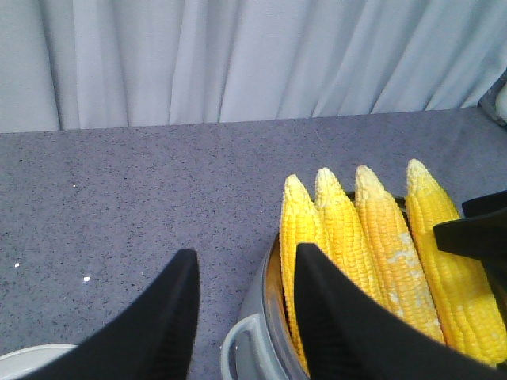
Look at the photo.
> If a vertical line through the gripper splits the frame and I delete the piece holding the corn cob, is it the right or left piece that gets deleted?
right
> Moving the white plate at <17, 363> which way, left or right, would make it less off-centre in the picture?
right
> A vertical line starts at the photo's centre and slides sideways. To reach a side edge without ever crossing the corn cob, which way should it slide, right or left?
left
